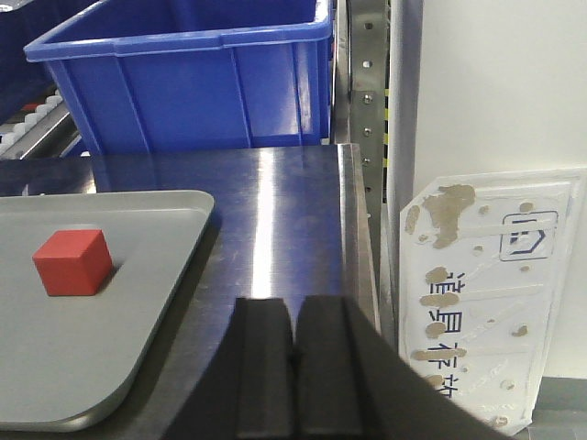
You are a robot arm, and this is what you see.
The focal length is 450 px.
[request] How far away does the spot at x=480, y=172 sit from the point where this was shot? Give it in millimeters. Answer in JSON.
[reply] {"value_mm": 789}
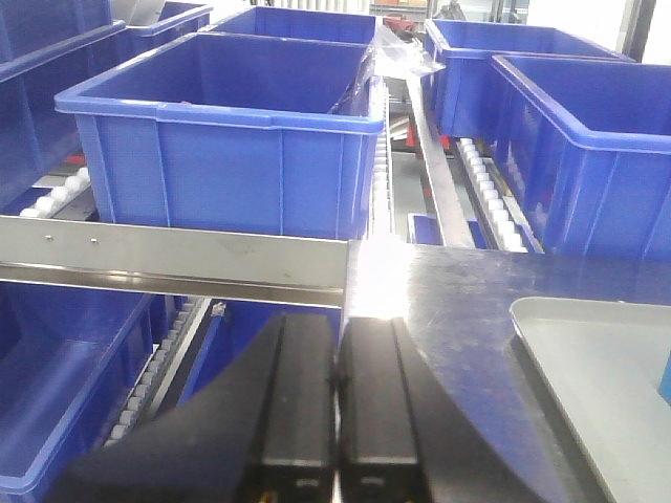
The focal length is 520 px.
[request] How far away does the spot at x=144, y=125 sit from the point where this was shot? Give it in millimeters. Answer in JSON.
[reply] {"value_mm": 549}
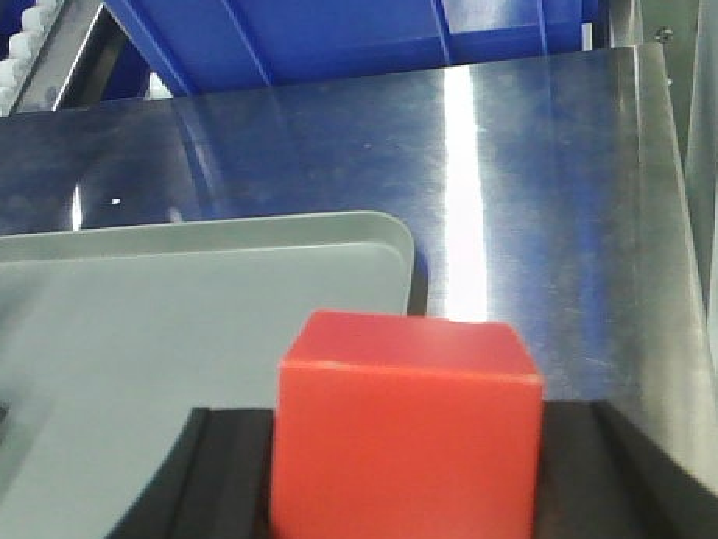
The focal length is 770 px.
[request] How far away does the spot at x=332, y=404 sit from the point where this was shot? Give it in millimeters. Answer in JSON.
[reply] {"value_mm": 97}
